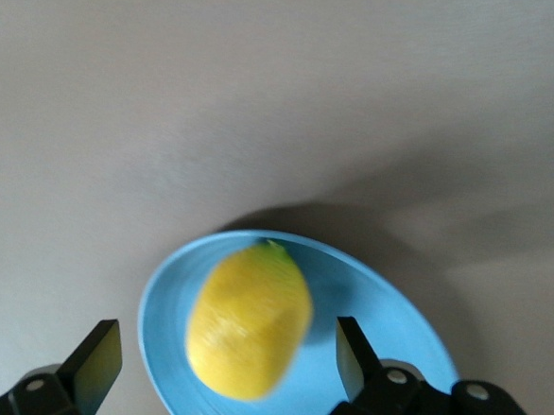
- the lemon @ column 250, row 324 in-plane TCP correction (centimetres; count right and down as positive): [+0.9, +0.5]
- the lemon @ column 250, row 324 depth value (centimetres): 17.2
